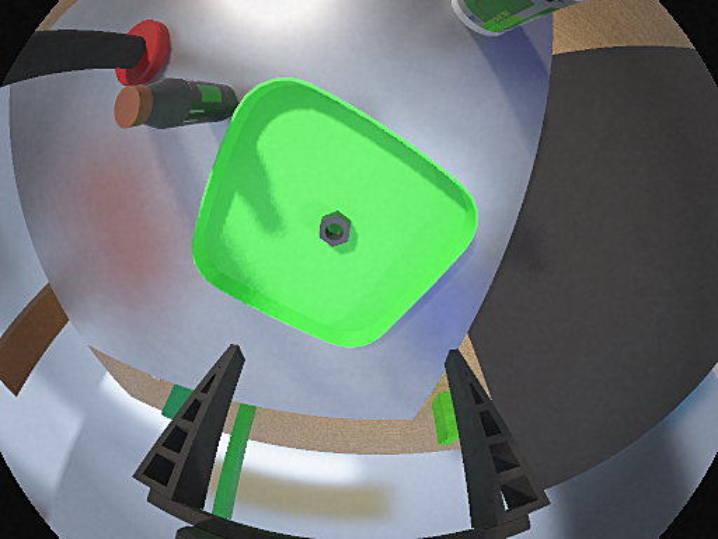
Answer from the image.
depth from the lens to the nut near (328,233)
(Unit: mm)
It's 276 mm away.

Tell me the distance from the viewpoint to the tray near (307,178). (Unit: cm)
I'd say 24.8 cm.

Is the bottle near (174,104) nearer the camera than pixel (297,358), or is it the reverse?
The bottle near (174,104) is closer to the camera.

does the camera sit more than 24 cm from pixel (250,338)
yes

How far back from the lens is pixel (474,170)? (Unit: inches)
Somewhere near 9.5 in.

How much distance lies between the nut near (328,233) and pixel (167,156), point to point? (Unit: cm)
About 23.3 cm apart.

